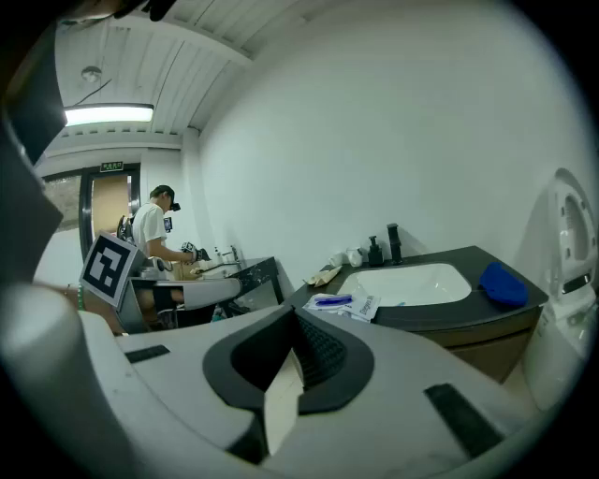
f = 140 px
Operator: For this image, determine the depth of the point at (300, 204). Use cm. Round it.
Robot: That's 86 centimeters.
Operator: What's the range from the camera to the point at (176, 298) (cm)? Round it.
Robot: Looks like 13 centimeters.
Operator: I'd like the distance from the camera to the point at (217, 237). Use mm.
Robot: About 1525 millimeters.
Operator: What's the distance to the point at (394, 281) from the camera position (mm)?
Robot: Roughly 536 millimeters from the viewpoint.
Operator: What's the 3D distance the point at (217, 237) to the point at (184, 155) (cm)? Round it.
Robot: Close to 123 centimeters.
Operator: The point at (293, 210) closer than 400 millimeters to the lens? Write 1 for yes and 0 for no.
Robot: 0
